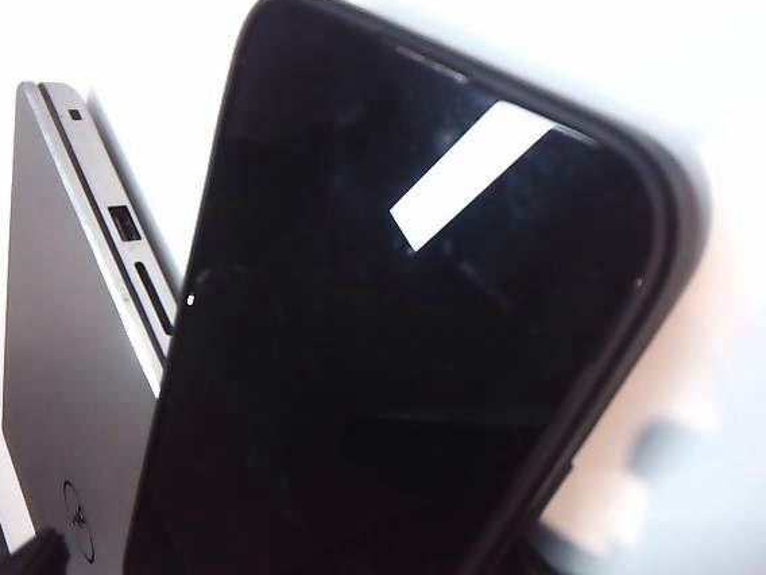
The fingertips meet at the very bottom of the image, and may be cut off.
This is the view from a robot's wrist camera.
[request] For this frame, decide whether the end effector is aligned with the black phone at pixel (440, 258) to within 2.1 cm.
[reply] No.
